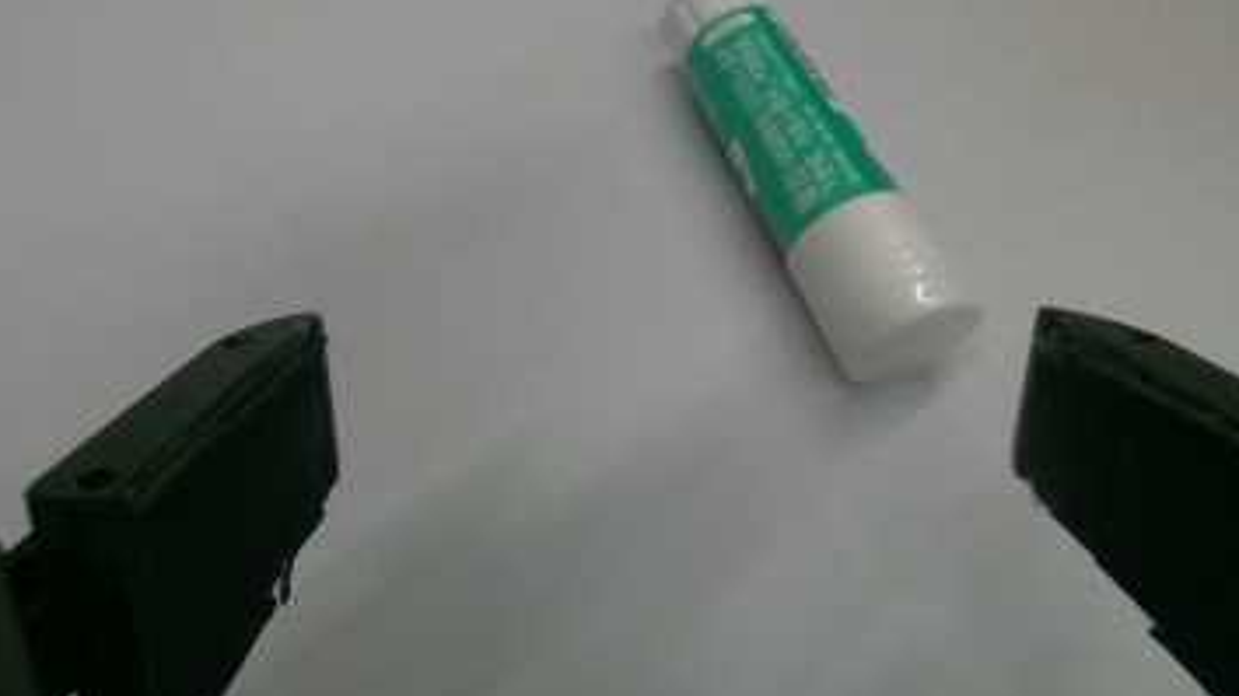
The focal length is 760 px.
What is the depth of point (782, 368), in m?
0.146
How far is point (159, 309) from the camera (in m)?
0.146
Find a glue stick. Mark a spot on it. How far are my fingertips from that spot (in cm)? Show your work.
Where the fingertips would meet: pixel (660, 348), depth ~ 11.4 cm
Glue stick: pixel (897, 313), depth ~ 12.8 cm
Forward = object depth - fingertip depth = 12.8 - 11.4 = 1.4 cm
Right of the fingertips ~ 4.1 cm
Down from the fingertips ~ -0.5 cm
Straight-line distance = sqrt(forward**2 + right**2 + down**2) = sqrt(1.4**2 + 4.1**2 + (-0.5)**2) = 4.4 cm
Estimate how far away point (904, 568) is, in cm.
12.6
